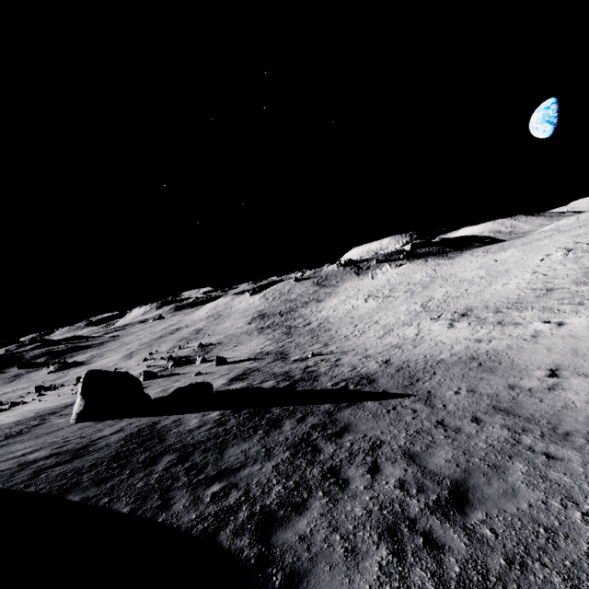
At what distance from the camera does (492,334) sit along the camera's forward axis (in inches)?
750

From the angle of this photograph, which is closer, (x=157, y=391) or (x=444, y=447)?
(x=444, y=447)

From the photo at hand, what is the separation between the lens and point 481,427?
8797mm

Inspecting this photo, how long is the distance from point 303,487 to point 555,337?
52.2ft

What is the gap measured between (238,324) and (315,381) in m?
64.8

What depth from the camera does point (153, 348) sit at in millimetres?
76688

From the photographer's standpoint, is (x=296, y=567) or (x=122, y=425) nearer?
(x=296, y=567)

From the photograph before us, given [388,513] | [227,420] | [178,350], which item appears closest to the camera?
[388,513]

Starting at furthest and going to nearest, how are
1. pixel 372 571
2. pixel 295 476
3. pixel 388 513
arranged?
1. pixel 295 476
2. pixel 388 513
3. pixel 372 571

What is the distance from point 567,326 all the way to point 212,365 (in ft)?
104

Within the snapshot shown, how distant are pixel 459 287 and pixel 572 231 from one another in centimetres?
1717

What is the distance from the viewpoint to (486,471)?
22.4 ft

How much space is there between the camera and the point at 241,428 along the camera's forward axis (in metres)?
11.1

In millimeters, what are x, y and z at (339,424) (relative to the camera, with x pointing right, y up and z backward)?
(1568, -4574, -10344)

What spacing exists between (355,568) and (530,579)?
2523 mm

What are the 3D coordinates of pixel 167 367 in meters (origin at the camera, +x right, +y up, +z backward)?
(-19.06, -10.94, -44.03)

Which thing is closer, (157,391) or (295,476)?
(295,476)

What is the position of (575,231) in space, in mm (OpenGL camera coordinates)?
(37591, 8429, -39375)

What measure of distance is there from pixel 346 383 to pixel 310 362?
8181 millimetres

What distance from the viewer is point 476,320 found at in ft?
79.4

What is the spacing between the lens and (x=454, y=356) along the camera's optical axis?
16422mm

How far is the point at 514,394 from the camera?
1059cm

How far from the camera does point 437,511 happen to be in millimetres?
5812
